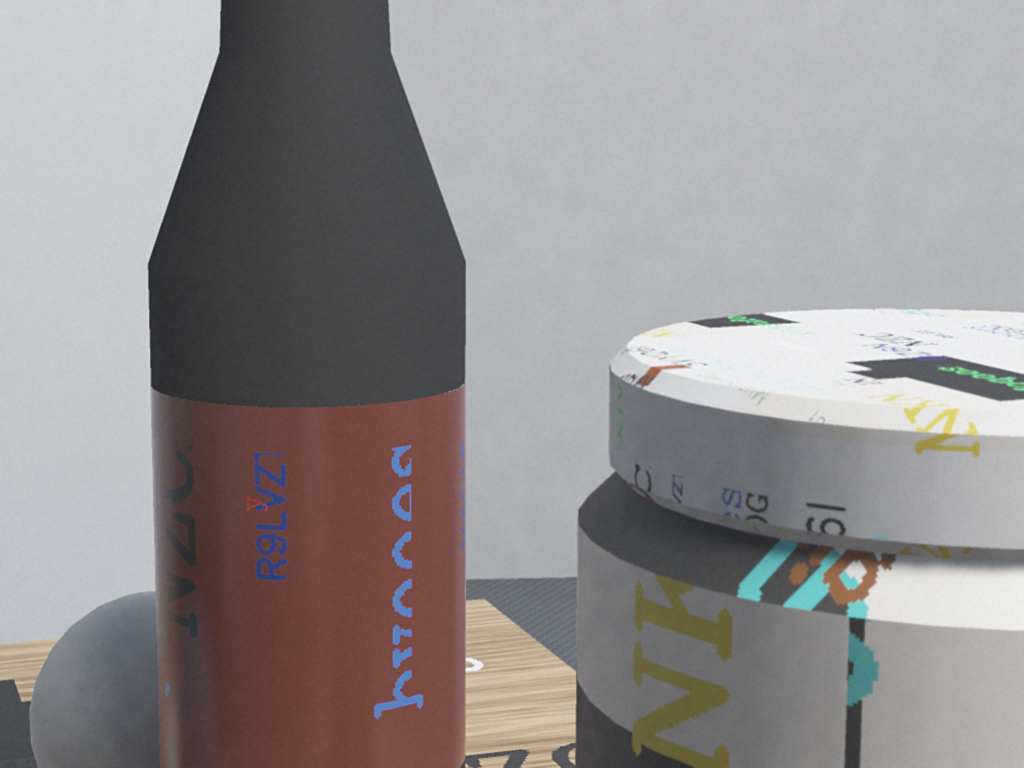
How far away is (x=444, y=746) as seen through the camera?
37.4 cm

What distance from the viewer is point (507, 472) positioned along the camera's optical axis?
3060 mm

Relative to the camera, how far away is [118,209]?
2.468ft

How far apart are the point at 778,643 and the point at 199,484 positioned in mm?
181

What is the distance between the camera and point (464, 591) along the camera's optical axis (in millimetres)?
381

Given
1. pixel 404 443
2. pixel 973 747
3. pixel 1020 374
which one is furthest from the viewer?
pixel 404 443

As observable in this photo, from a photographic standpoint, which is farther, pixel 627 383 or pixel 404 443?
pixel 404 443

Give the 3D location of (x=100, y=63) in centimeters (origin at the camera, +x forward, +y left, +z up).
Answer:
(74.1, 15.5, 12.1)

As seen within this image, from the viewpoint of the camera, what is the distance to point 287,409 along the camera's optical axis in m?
0.348

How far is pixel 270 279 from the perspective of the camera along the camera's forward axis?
34.4cm

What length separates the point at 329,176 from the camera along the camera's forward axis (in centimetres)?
34.8

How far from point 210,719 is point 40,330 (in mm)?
415

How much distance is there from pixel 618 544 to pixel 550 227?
2.802 meters

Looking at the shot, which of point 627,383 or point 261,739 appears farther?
point 261,739

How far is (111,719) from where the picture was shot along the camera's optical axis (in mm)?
418

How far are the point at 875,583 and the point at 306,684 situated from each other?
18.3cm

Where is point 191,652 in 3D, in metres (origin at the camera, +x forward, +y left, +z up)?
(0.363, 0.059, -0.050)

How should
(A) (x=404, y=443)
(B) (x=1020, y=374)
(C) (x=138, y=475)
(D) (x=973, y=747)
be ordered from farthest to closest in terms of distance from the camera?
(C) (x=138, y=475) > (A) (x=404, y=443) > (B) (x=1020, y=374) > (D) (x=973, y=747)

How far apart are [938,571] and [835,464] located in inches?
0.56

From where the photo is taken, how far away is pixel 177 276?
0.353 meters

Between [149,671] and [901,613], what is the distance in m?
0.262

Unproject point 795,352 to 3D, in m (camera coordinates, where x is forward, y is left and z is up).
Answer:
(0.226, -0.033, 0.004)

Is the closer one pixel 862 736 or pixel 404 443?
pixel 862 736
